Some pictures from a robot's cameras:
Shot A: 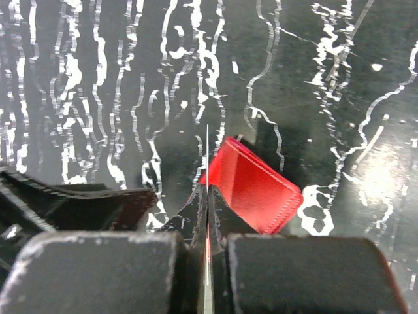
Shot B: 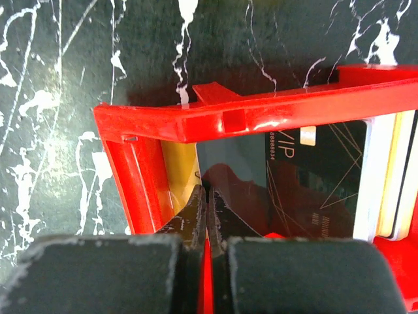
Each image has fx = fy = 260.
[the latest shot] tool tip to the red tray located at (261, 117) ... 75 mm
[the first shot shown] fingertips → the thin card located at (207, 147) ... 91 mm
